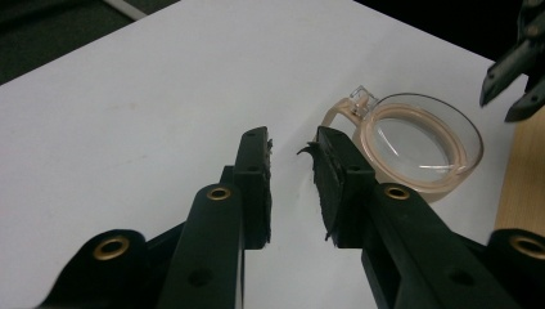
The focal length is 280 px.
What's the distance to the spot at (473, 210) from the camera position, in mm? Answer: About 287 mm.
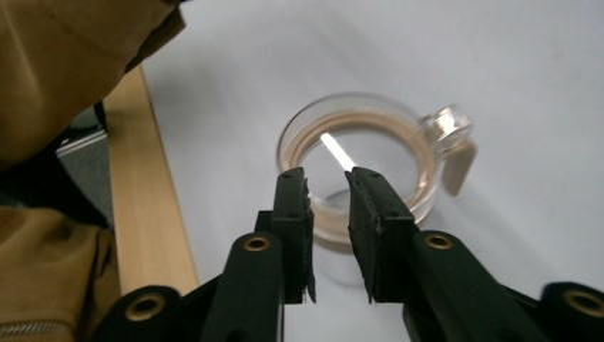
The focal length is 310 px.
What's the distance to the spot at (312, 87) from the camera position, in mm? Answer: About 321 mm.
